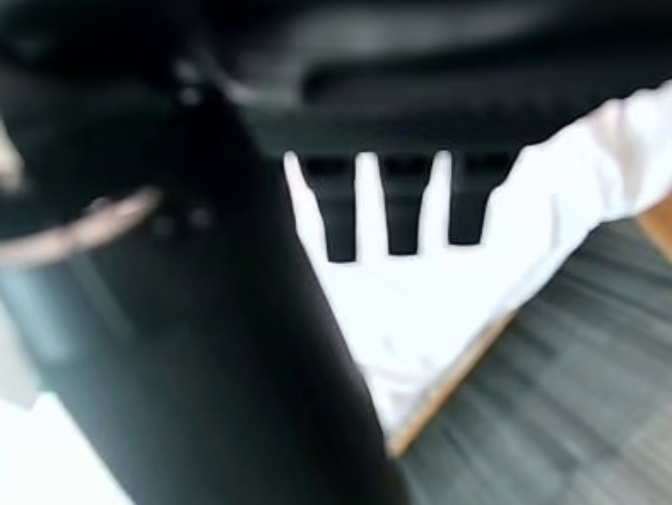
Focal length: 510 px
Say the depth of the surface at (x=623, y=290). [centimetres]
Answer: Its depth is about 92.9 cm.
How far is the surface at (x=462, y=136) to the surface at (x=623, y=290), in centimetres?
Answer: They're about 100.3 cm apart.
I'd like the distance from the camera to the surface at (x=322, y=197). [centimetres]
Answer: Looks like 12.9 cm.
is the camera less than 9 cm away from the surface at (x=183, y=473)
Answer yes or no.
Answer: Yes.
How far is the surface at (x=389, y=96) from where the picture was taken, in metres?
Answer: Depth: 0.066 m.
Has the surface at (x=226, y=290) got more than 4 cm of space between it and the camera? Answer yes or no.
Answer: Yes.
